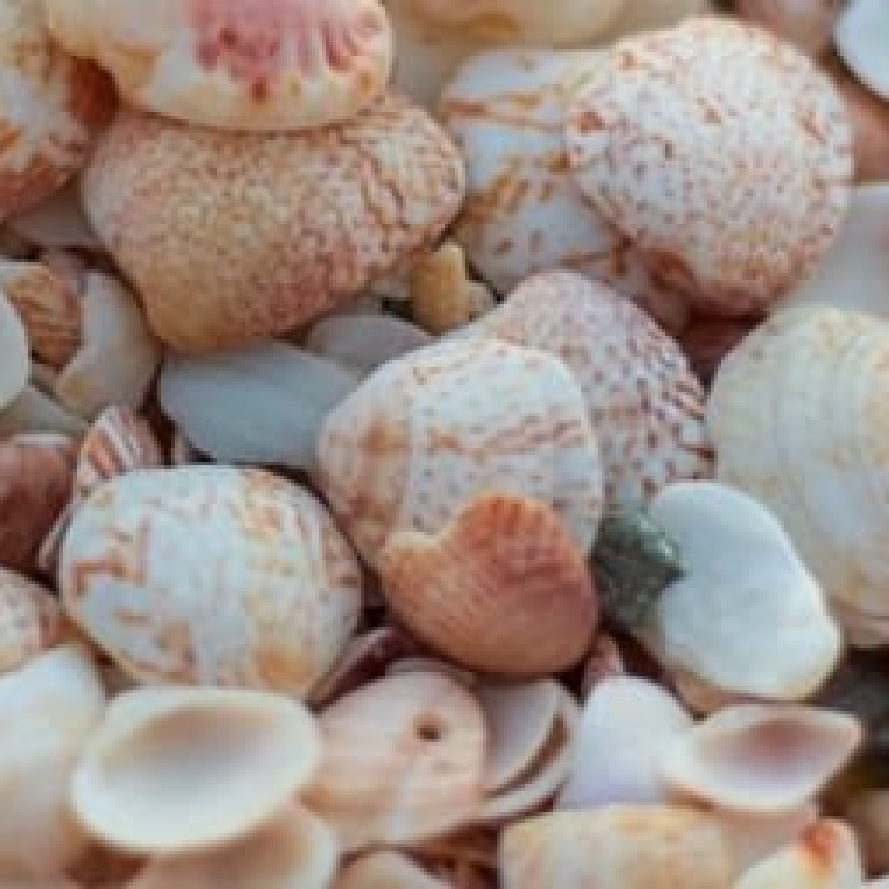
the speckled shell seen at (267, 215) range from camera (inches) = 8.2
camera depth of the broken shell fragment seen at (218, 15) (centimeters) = 20.6
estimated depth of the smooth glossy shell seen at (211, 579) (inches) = 7.8
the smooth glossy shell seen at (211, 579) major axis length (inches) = 0.7
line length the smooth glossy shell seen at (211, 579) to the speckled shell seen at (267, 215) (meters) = 0.024
